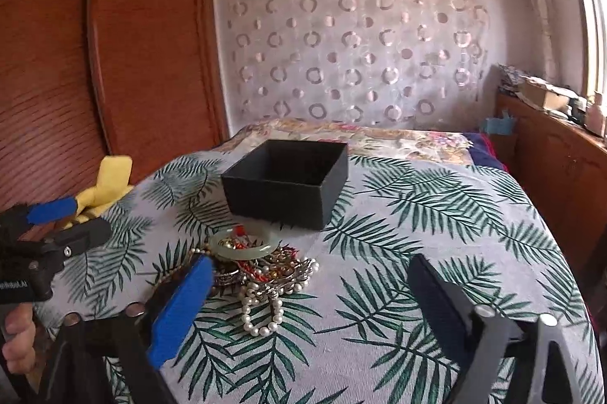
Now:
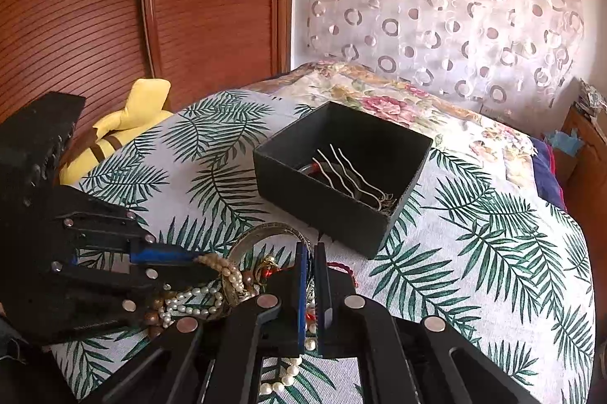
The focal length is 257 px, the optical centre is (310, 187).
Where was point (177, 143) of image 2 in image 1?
[155, 197]
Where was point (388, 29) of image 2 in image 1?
[312, 77]
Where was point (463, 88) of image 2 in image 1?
[392, 113]
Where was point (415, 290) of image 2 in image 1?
[361, 241]
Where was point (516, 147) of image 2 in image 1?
[451, 146]
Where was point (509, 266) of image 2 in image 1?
[439, 211]
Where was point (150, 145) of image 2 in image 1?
[132, 203]
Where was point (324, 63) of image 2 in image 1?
[260, 123]
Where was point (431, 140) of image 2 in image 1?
[345, 144]
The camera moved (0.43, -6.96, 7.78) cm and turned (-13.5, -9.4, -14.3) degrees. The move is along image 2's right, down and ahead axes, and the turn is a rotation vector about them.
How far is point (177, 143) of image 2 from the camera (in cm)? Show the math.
Match in image 1: (155, 197)
Lens distortion: too large to triangulate
Depth by eye ≈ 32.4 cm
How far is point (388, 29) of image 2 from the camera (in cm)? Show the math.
Match in image 1: (312, 77)
Lens distortion: too large to triangulate
Depth by eye ≈ 165.5 cm
